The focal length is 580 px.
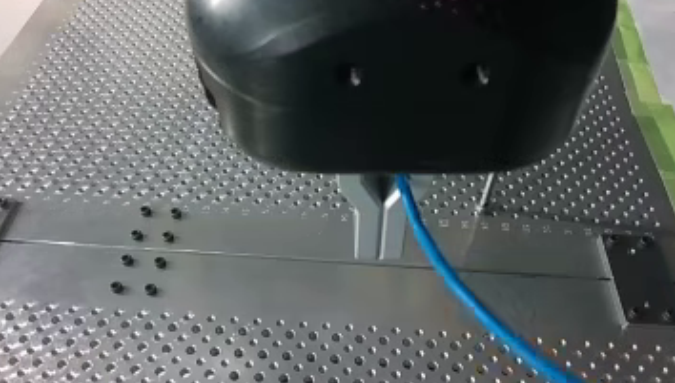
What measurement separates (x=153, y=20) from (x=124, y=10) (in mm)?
49

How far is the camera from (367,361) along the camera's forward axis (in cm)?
47.2

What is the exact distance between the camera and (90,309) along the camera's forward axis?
0.500m

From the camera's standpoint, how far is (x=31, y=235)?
554 mm

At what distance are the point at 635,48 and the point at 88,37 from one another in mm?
730

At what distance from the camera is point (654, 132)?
0.674 m

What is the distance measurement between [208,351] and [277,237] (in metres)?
0.131

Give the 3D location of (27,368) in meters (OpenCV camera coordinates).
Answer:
(-0.249, 0.143, 0.462)

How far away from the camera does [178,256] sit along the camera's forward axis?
0.540 m

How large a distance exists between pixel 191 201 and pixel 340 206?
15.1cm

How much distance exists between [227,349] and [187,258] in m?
0.106

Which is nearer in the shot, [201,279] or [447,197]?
[201,279]

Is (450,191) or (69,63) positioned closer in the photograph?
(450,191)

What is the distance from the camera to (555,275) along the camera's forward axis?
1.755 feet

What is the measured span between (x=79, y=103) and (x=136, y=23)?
175 mm

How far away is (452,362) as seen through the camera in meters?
0.472

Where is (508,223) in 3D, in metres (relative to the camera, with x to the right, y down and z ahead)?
(0.170, 0.032, 0.577)

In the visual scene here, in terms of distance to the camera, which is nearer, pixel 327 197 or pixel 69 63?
pixel 327 197

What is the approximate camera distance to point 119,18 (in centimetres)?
81.6

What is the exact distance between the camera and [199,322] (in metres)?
0.493

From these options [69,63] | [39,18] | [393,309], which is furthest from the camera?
[39,18]

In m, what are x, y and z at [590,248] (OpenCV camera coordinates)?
(0.243, 0.055, 0.558)

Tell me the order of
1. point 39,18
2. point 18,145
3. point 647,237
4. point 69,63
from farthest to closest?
point 39,18, point 69,63, point 18,145, point 647,237
